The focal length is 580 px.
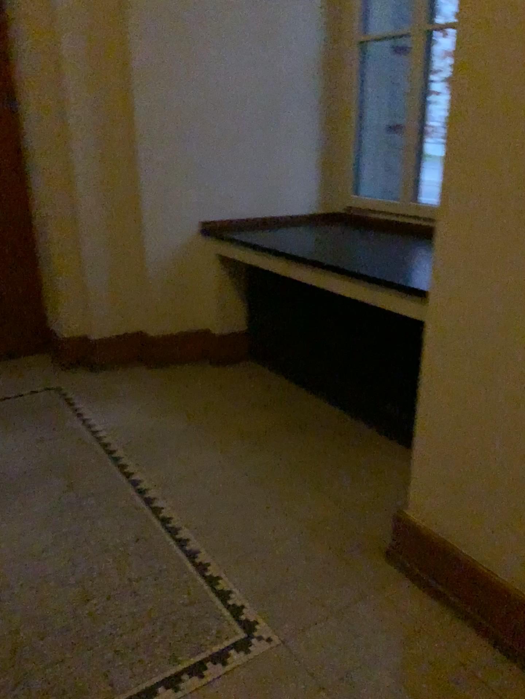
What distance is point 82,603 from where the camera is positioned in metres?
1.96

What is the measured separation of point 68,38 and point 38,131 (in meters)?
0.62

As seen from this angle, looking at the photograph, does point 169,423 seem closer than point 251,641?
No

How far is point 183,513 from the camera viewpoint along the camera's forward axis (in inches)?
95.4

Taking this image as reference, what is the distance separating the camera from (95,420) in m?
3.21

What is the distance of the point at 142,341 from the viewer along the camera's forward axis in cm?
396

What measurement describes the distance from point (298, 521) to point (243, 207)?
2.25m

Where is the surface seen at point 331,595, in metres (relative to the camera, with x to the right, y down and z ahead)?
(0.24, 0.87, 2.00)

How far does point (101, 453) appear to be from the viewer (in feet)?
9.43

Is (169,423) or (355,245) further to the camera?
(355,245)

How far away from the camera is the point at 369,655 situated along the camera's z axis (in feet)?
5.83

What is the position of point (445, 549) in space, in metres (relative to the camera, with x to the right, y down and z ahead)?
(0.61, 0.68, 1.92)

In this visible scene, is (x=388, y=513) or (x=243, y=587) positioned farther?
(x=388, y=513)

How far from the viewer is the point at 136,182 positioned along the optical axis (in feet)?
12.0

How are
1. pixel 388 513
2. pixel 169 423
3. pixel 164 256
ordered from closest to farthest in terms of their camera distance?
pixel 388 513, pixel 169 423, pixel 164 256

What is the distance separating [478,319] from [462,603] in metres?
0.93

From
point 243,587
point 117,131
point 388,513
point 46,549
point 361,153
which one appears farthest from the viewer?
point 361,153

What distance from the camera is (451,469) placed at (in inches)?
73.7

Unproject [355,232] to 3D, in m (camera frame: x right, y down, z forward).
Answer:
(0.66, -0.77, 4.10)

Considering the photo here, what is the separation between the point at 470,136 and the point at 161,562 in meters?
1.75

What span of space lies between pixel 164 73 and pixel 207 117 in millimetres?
355

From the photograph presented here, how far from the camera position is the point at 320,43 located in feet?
12.3

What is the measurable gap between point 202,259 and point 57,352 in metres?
1.21
